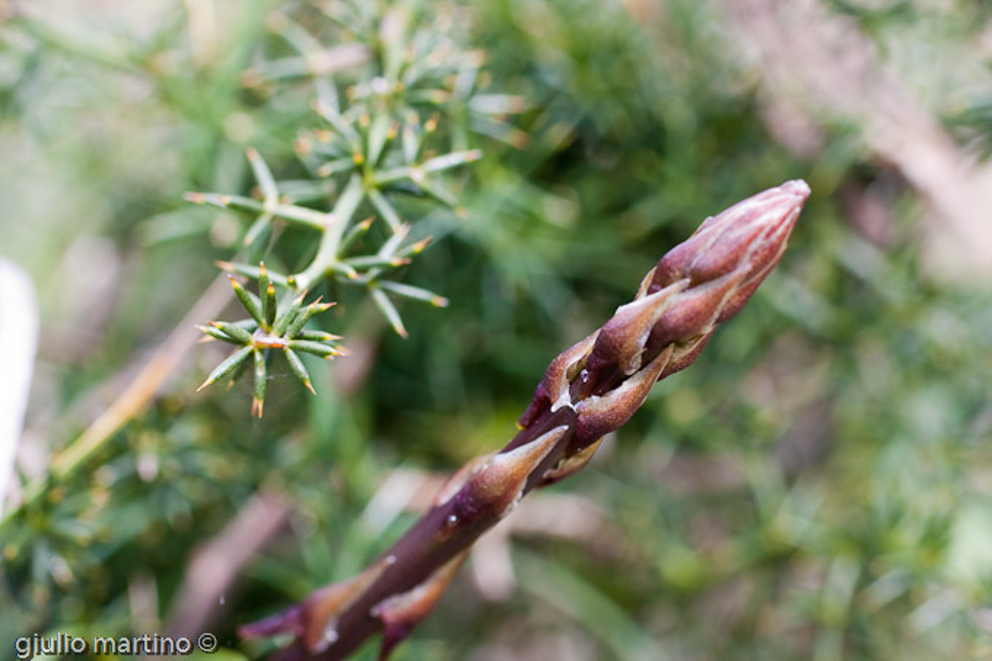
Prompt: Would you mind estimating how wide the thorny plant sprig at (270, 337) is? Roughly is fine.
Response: It measures about 0.01 meters.

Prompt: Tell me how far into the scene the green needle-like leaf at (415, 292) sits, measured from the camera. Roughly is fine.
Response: That's 0.11 meters.

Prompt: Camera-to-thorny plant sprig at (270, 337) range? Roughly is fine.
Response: Depth: 0.09 meters.

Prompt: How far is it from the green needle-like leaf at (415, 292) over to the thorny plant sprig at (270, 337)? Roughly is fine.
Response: The distance is about 0.02 meters.

